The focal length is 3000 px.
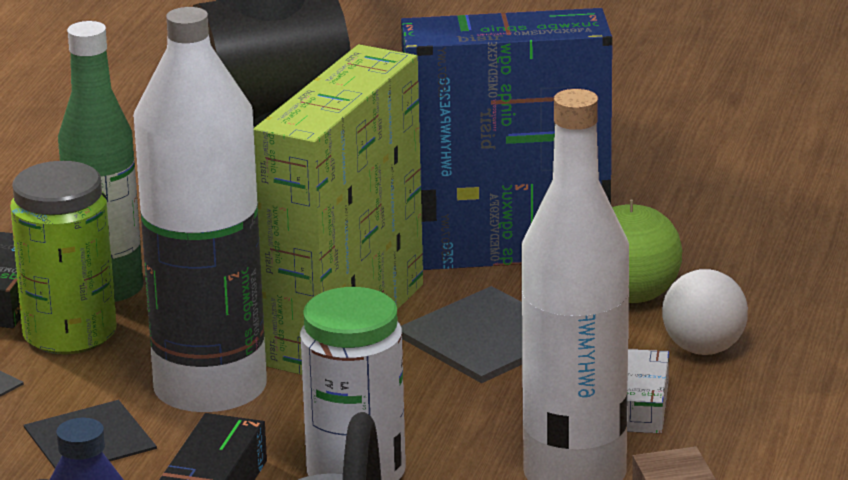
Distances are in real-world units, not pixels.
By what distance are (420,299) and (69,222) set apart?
306 millimetres

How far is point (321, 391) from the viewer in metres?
2.144

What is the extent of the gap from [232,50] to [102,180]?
157mm

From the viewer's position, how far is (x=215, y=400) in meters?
2.290

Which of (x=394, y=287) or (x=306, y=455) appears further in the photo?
(x=394, y=287)

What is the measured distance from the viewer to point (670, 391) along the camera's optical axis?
2306 mm

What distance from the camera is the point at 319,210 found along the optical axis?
2265 mm

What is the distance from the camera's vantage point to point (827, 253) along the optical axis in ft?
8.201

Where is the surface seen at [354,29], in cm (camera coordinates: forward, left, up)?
(293.1, 6.8, 20.6)

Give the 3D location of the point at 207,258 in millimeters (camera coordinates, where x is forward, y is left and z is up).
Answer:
(2232, 161, -14)

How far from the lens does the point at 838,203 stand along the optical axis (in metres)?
2.580

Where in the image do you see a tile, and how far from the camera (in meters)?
(472, 334), 2.378 meters

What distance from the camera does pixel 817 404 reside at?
7.495ft

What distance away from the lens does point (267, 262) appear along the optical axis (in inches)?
90.79

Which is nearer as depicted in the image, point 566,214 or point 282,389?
point 566,214

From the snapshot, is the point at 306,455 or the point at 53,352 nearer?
the point at 306,455

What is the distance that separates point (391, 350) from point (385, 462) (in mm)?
90

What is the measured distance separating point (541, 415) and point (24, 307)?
1.506 feet
